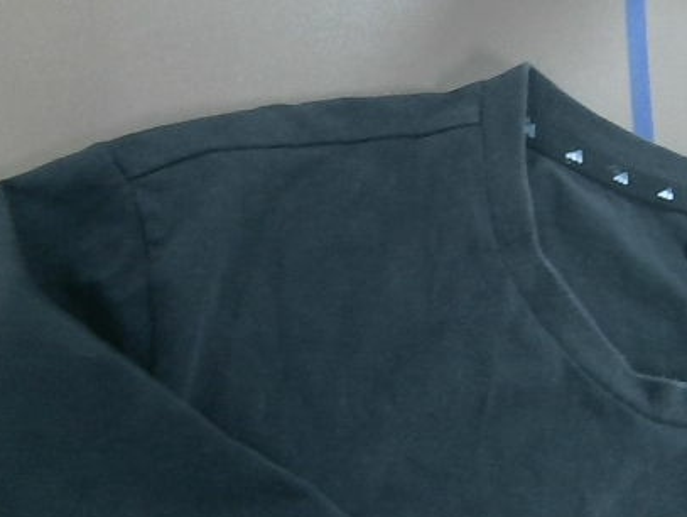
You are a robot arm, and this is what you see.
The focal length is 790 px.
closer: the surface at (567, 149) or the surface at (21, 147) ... the surface at (21, 147)
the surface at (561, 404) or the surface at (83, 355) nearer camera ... the surface at (83, 355)
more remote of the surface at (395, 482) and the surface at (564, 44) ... the surface at (564, 44)
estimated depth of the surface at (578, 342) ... 10.4 in
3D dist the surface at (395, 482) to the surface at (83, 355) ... 3.8 in
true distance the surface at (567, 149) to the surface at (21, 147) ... 7.1 in
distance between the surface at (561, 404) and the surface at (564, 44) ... 5.4 in
